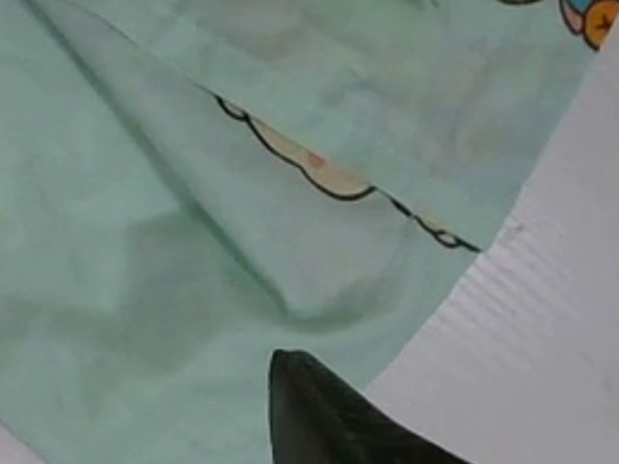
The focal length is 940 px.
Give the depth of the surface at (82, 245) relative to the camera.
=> It's about 0.241 metres away.
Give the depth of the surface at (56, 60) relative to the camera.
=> It's about 0.230 metres away.
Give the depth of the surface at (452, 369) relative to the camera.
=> It's about 0.289 metres away.
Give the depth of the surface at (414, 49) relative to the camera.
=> It's about 0.265 metres away.
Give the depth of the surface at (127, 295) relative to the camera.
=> It's about 0.248 metres away.
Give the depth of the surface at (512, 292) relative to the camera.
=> It's about 0.292 metres away.
